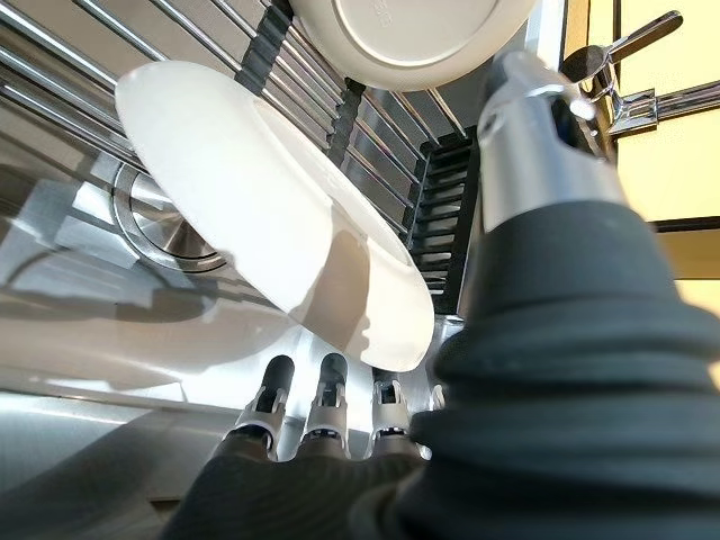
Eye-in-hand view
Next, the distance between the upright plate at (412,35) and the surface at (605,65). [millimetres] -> 200 millimetres.
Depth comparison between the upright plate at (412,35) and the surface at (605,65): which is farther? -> The surface at (605,65).
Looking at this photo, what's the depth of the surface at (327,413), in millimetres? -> 108 millimetres.
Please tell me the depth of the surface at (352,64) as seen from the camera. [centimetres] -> 28.1 centimetres.
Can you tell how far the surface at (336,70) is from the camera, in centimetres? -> 29.8 centimetres.
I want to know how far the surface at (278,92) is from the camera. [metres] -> 0.265 metres.
